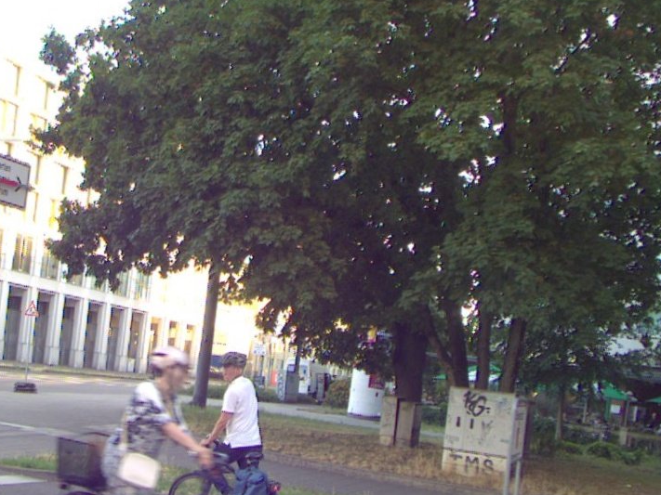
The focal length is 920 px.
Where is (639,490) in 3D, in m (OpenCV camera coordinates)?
(5.34, 4.18, 17.35)

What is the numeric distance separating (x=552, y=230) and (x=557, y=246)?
35 centimetres

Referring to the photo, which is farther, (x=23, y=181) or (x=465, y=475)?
(x=465, y=475)

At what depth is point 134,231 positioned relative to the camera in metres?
18.8

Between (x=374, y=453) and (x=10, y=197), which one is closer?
(x=10, y=197)

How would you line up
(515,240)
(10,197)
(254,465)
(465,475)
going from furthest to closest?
(465,475), (10,197), (515,240), (254,465)

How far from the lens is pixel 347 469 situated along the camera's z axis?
653 inches

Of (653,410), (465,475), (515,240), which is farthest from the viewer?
(653,410)

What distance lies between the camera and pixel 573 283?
14314 millimetres

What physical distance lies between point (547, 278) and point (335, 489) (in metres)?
4.27

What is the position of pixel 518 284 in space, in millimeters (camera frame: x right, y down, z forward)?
(2567, 554, 13964)

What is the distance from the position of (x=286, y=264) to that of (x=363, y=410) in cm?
2371

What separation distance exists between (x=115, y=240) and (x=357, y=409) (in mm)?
21131

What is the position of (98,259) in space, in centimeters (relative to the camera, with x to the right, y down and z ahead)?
(-488, 18, 1905)

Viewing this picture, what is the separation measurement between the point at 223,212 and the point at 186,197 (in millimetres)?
1370

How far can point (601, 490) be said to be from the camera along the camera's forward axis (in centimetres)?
1683

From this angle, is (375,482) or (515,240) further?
(375,482)

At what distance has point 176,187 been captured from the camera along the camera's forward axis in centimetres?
1526

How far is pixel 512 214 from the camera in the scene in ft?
45.3

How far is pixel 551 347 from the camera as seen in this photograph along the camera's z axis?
37.4m

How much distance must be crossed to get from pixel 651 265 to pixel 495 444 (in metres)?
3.90

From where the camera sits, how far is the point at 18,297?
7293 cm

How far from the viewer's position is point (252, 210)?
14.9m
